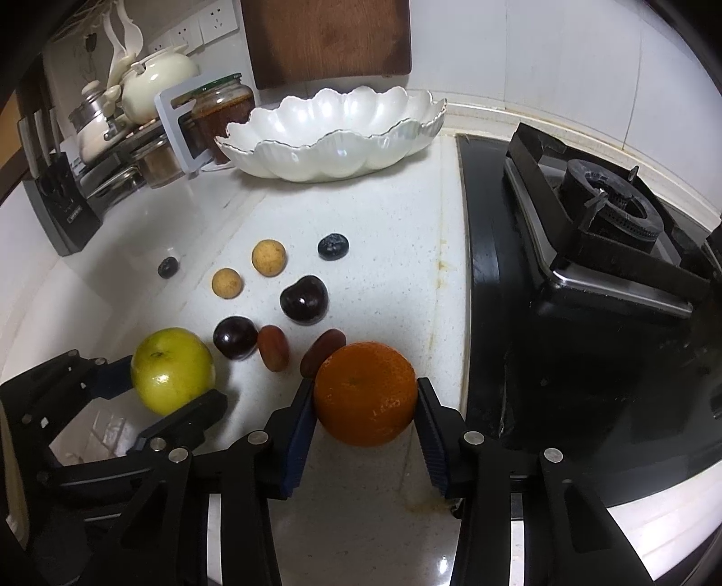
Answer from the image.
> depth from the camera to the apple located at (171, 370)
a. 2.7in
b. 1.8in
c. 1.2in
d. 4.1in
d
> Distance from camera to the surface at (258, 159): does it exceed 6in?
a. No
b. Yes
b
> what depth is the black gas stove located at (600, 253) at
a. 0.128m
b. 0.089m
a
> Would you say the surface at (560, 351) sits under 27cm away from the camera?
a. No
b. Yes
b
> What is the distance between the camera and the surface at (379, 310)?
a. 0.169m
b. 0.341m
a
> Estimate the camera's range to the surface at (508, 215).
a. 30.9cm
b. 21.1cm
b
